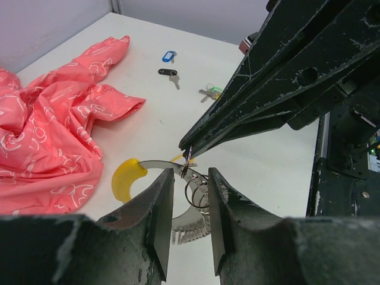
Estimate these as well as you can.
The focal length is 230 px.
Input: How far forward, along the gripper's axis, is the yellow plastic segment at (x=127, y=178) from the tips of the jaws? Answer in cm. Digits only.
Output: 1.0
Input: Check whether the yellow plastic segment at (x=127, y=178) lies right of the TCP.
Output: Nope
